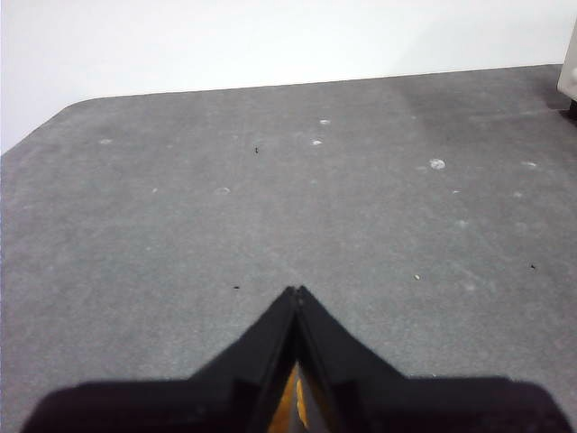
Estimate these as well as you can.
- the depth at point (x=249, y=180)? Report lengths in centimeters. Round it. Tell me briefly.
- I'd say 45cm.
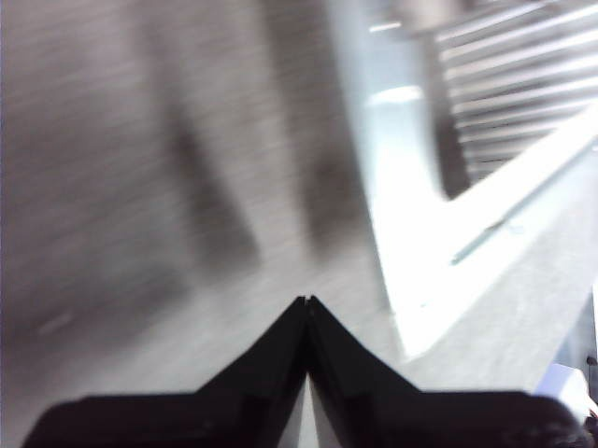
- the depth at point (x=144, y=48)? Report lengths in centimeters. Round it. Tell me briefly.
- I'd say 13cm.
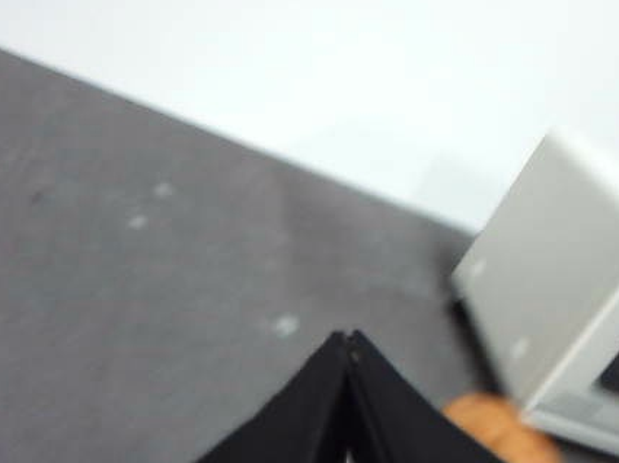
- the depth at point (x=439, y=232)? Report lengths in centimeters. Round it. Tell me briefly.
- I'd say 86cm.
